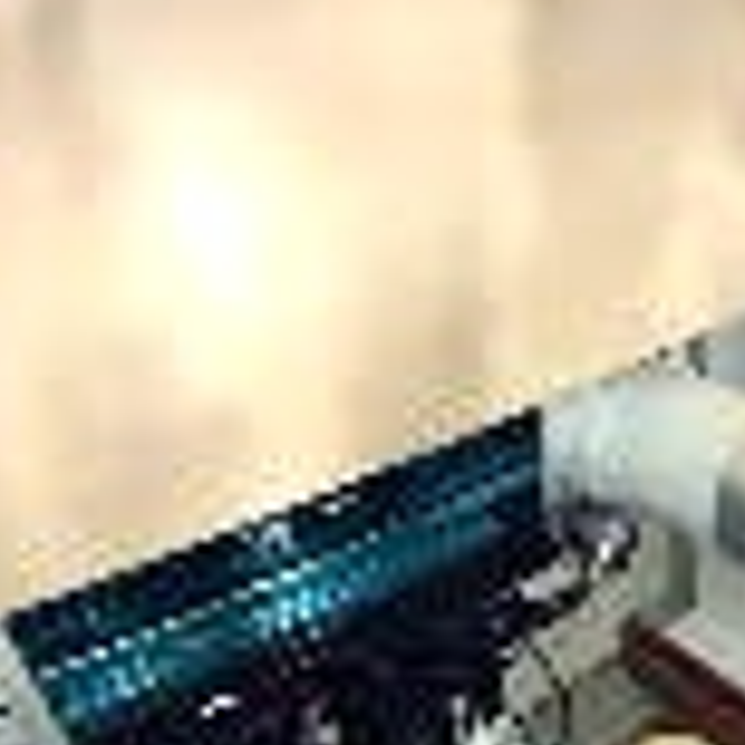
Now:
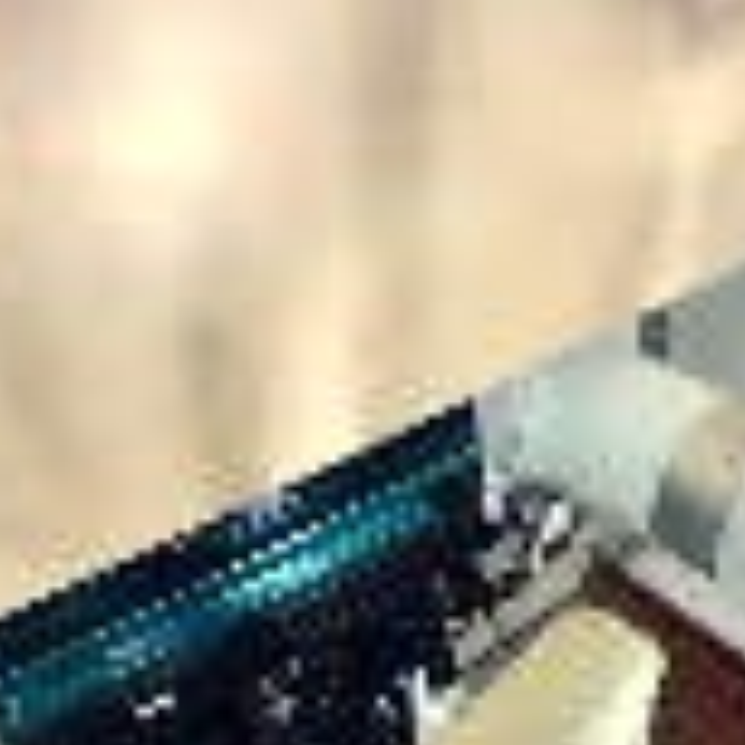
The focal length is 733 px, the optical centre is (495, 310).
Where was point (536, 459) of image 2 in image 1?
[595, 467]
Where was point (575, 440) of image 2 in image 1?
[634, 447]
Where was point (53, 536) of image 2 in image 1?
[117, 522]
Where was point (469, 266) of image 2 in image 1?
[521, 278]
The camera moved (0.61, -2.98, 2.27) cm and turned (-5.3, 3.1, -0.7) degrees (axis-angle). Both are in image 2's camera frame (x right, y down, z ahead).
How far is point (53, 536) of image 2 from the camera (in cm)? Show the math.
Same point in image 1: (117, 522)
Lens distortion: too large to triangulate
Depth ≈ 25.9 cm
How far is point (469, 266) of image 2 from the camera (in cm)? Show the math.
Same point in image 1: (521, 278)
Lens distortion: small
Without the rotation = (521, 278) rotated by (5.3, -3.1, 0.7) degrees = (482, 210)
Shift in y = 210 − 266 = -56 px
Pixels from centre = 210 − 310 = -100 px
Depth = (focal length × move down − pixels from centre × move ahead) ÷ shift = (733 × (-2.98) − (-100) × 2.27) ÷ (-56) = (-2184.34 − (-227)) ÷ (-56) = -1957.34 ÷ (-56) = 35.0 cm
